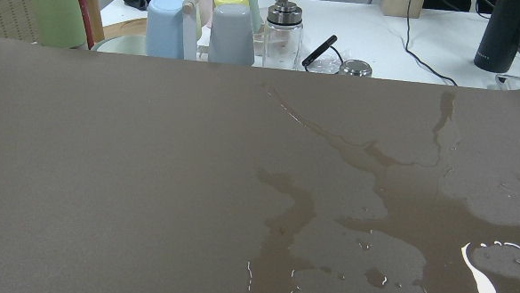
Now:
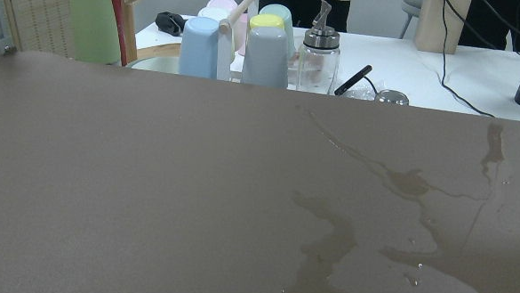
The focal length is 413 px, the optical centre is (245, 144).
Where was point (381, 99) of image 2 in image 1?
[346, 69]
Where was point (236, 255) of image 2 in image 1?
[205, 232]
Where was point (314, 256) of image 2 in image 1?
[276, 228]
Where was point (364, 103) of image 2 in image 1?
[327, 77]
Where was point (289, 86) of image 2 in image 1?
[255, 61]
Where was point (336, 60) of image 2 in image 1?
[299, 34]
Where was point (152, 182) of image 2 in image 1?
[124, 167]
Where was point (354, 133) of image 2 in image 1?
[316, 108]
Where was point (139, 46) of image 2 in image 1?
[105, 24]
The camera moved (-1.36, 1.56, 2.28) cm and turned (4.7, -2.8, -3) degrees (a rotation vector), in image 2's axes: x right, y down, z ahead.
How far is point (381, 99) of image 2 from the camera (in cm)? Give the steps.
Same point in image 1: (346, 69)
Lens distortion: small
Without the rotation = (346, 69) rotated by (-4.7, 2.8, 3) degrees = (369, 109)
Disparity in x = 369 - 381 = -12 px
Pixels from centre = 369 - 245 = 124 px
Depth = (focal length * move right - pixels from centre * move ahead) / disparity = (413 * (-1.36) - 124 * 2.28) / (-12) = (-561.68 - 282.72) / (-12) = -844.4 / (-12) = 70.4 cm
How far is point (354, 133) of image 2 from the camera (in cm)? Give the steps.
Same point in image 1: (316, 108)
Lens distortion: small
Without the rotation = (316, 108) rotated by (-4.7, 2.8, 3) degrees = (338, 146)
Disparity in x = 338 - 354 = -16 px
Pixels from centre = 338 - 245 = 93 px
Depth = (focal length * move right - pixels from centre * move ahead) / disparity = (413 * (-1.36) - 93 * 2.28) / (-16) = (-561.68 - 212.04) / (-16) = -773.72 / (-16) = 48.4 cm
